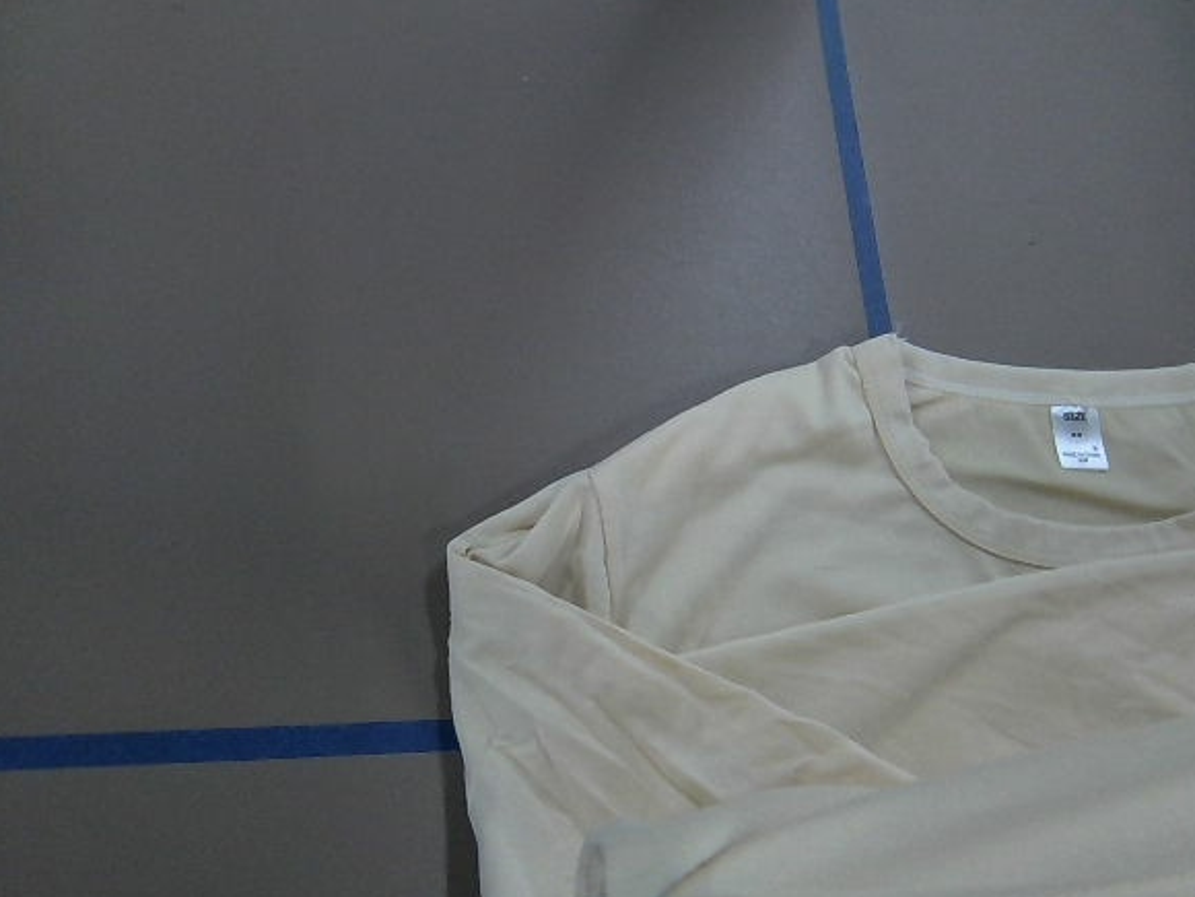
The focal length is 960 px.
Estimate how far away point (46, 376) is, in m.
0.333
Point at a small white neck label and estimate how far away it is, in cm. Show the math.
Position in the image: (1078, 436)
Edges: (1073, 404), (1084, 469)
Size in pixels = sqrt((1084 - 1073)**2 + (469 - 404)**2) = 66 px
Physical size ~ 2.6 cm
Distance = focal length * physical size / size in pixels = 960 * 2.6 / 66 = 37.8 cm
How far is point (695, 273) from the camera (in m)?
0.377
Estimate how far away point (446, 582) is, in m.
0.329
